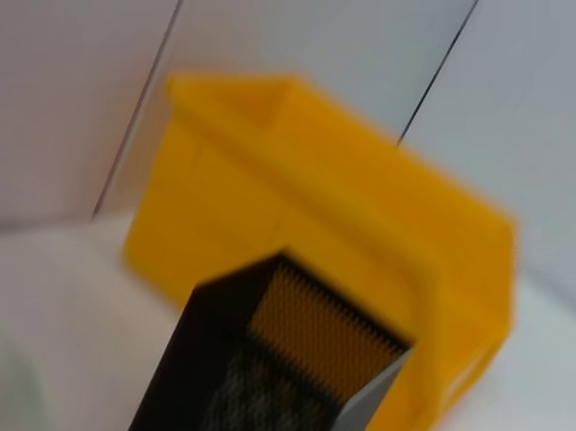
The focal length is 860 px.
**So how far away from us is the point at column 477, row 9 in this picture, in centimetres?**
Roughly 81.4 cm.

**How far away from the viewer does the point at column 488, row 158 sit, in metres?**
Roughly 0.830 m.

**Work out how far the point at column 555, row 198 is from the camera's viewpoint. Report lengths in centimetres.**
Roughly 80.3 cm.

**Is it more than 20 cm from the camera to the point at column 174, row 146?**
Yes.

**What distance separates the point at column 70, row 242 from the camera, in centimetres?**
Roughly 51.8 cm.

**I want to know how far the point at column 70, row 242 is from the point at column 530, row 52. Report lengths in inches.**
Roughly 18.9 in.

